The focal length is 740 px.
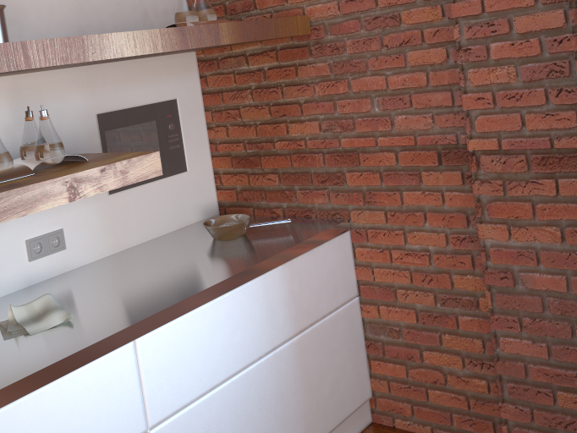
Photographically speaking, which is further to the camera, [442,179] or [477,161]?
[442,179]

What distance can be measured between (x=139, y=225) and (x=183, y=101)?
0.60 m

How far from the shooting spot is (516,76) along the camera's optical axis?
2.39m

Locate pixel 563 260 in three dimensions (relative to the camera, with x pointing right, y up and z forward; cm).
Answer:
(87, -13, 247)

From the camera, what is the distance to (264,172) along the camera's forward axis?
3314mm

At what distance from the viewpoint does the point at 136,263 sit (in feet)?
9.34

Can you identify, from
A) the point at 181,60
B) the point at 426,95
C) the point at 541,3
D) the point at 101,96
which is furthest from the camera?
the point at 181,60

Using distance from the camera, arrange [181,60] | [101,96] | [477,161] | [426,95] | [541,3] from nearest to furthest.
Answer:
1. [541,3]
2. [477,161]
3. [426,95]
4. [101,96]
5. [181,60]

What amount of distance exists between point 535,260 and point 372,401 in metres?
1.07

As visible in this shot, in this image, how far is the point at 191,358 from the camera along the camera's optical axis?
2.40 m

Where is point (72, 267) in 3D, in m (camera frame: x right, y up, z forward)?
(-0.83, -0.20, 2.88)

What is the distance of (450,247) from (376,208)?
0.33 meters

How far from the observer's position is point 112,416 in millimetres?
2160

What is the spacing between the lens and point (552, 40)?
7.50 ft

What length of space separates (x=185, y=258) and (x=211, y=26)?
0.88 m

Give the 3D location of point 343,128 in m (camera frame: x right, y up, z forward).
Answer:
(0.22, 0.36, 3.00)

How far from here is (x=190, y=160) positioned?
3358mm

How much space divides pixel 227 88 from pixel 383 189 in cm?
87

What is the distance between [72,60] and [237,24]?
0.74 meters

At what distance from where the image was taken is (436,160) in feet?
9.14

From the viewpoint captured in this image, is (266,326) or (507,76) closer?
(507,76)

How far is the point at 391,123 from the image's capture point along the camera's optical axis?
9.39 ft

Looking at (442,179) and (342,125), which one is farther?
(342,125)
